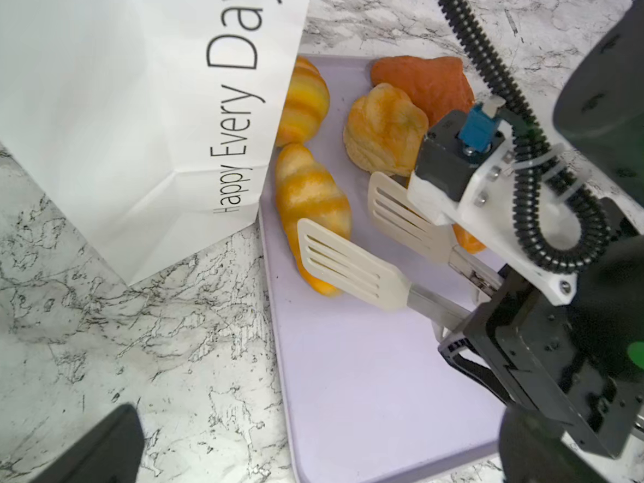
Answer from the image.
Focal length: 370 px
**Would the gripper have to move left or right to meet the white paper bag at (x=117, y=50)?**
Left

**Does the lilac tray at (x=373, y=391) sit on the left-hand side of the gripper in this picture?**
No

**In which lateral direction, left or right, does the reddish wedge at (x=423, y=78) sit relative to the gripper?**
Right

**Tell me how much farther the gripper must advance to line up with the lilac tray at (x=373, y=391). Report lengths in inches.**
5.9 in

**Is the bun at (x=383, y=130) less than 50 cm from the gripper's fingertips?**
Yes

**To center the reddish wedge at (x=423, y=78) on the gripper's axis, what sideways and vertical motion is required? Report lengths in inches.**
4.5 in right and 1.4 in up

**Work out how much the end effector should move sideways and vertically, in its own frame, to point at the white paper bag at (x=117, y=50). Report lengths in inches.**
2.4 in left and 3.1 in up

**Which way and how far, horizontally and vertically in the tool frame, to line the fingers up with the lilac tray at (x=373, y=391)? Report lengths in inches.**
1.9 in right and 6.7 in down

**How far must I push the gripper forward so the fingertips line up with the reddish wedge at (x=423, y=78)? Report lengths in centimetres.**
33.6 cm

